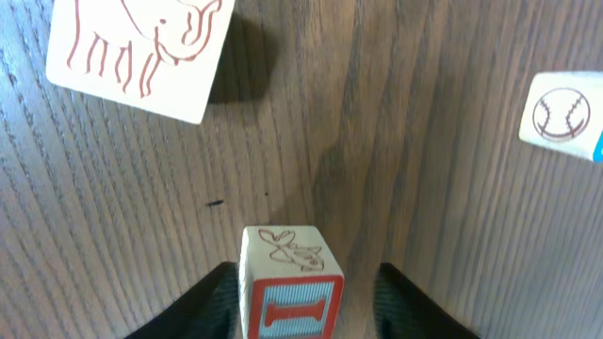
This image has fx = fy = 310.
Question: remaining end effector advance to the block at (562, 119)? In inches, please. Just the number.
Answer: 1.7

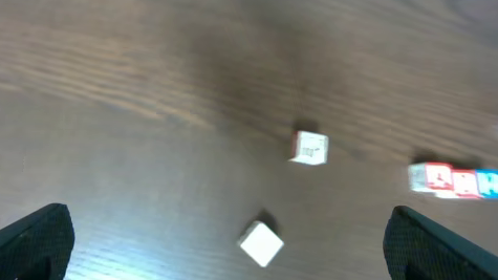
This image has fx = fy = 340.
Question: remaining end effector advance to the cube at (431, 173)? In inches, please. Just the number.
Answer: 9.1

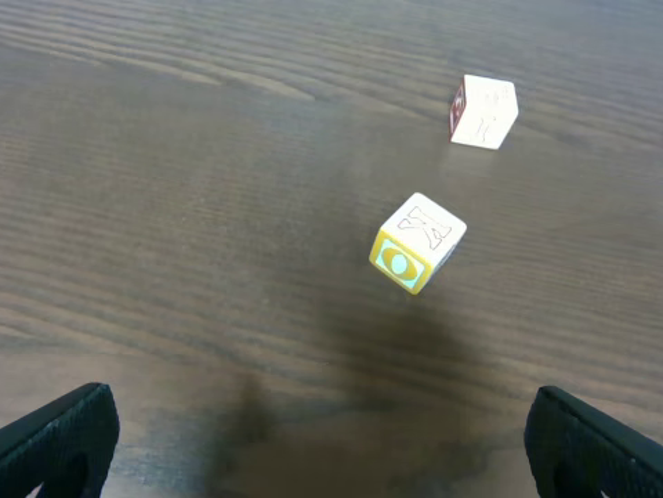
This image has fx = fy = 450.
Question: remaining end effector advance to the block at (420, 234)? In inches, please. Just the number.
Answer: 4.5

